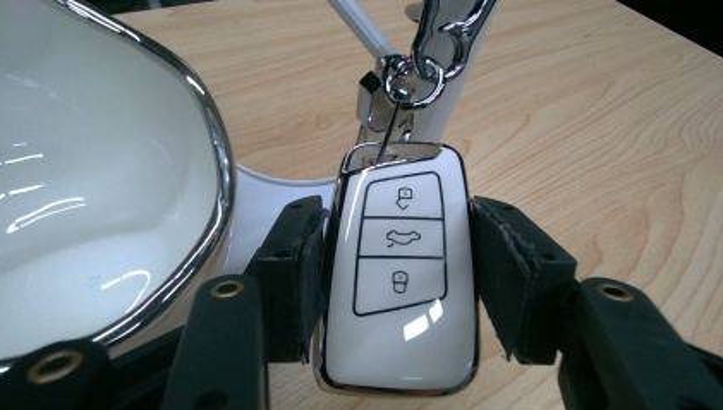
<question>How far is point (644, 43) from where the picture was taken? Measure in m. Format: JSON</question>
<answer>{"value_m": 0.382}</answer>
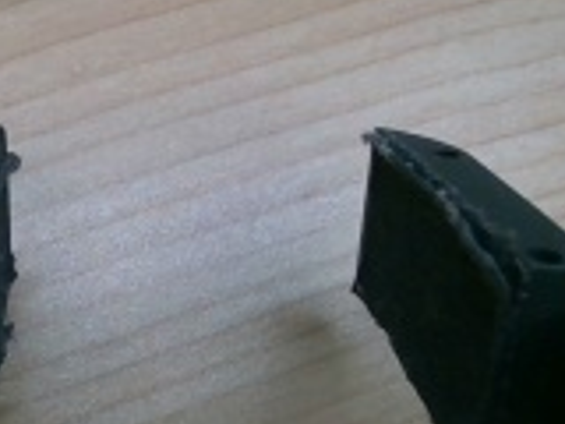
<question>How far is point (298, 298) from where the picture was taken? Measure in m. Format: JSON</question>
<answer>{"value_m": 0.120}</answer>
